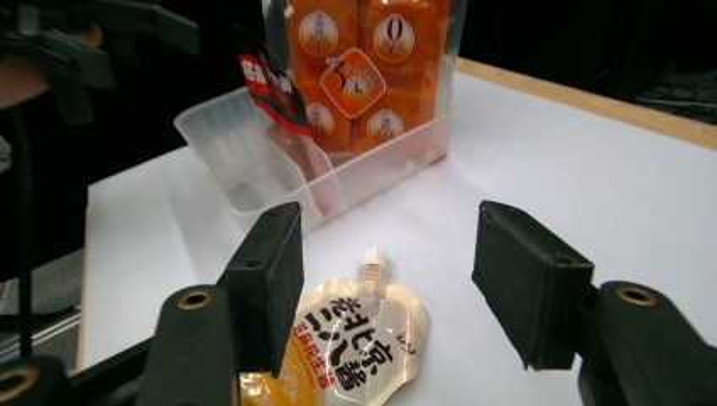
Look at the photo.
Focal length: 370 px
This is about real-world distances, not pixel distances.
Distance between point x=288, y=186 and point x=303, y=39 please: 13.8 cm
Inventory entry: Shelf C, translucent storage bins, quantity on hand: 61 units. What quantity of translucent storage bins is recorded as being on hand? The recorded quantity on hand is 61 units.
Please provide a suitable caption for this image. A gripper reaches toward a spouted pouch on a white table.
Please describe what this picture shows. The picture shows a robotic gripper's black jaws positioned over a white table, with a spouted pouch bearing Chinese text lying between them and a translucent plastic container of packaged items behind it.
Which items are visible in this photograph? Visible are two black gripper jaws, a spouted pouch, a translucent divided container, an orange package, a red and black packet, and a white tabletop.
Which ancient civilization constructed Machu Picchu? Machu Picchu was constructed by the Inca civilization.
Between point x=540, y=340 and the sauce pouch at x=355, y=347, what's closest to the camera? point x=540, y=340
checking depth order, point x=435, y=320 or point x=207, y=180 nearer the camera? point x=435, y=320
